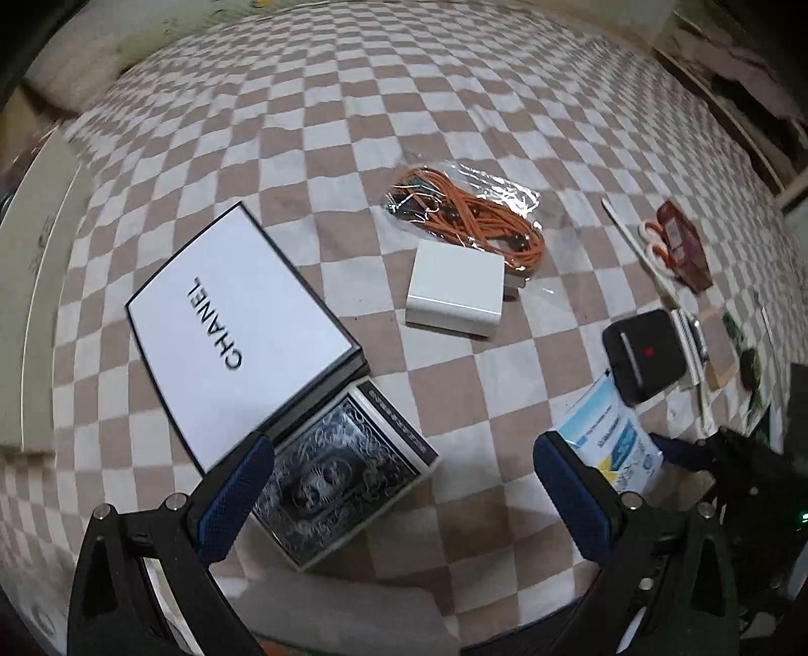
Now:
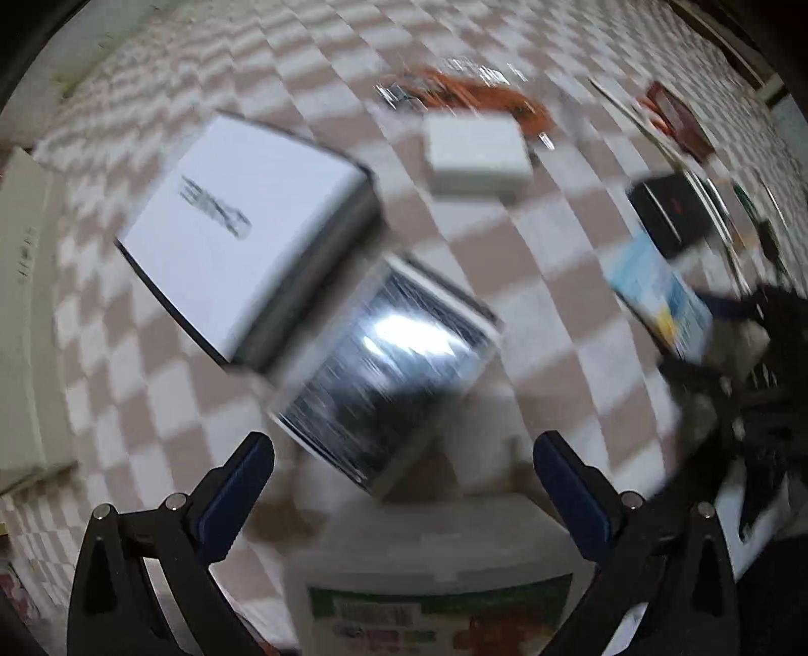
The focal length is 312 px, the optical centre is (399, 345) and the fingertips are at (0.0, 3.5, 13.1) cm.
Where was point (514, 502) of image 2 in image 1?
[415, 596]
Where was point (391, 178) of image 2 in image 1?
[374, 297]
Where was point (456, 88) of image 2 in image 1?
[458, 201]
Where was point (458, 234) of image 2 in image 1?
[422, 369]
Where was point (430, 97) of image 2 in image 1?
[430, 207]
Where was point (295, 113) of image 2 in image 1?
[306, 196]
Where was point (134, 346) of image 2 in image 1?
[124, 377]
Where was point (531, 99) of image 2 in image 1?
[530, 225]
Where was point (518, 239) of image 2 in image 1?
[476, 381]
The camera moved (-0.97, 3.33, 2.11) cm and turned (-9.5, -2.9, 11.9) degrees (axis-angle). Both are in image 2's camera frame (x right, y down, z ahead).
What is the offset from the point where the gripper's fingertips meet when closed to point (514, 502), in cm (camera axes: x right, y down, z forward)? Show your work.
Same point in image 1: (415, 596)
Lens distortion: significant, but it mostly cancels in the depth
Without the rotation = (415, 596) rotated by (9.5, 2.9, -11.9) degrees = (470, 513)
Disparity in x = 470 - 514 = -44 px
Pixels from centre = 470 - 399 = 71 px
Depth = (focal length · move right - pixels from centre · move ahead) / disparity = (312 · (-0.97) - 71 · 2.11) / (-44) = (-302.64 - 149.81) / (-44) = -452.45 / (-44) = 10.3 cm
Right of the camera ≈ 4.4 cm
Down from the camera ≈ 6.0 cm
From the fingertips = (right, down, depth) - fingertips = (4.4, 6.0, 10.3) - (0.0, 3.5, 13.1) = (4.4, 2.5, -2.8) cm
If I closed now, would that point be between the fingertips? maybe
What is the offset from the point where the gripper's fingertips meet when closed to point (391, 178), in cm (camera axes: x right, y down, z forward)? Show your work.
Same point in image 1: (374, 297)
Lens distortion: too large to triangulate
Depth ≈ 14.2 cm
Right of the camera ≈ -0.4 cm
Down from the camera ≈ -8.5 cm
From the fingertips = (right, down, depth) - fingertips = (-0.4, -8.5, 14.2) - (0.0, 3.5, 13.1) = (-0.4, -12.0, 1.1) cm
If I closed now, would that point be between the fingertips? no
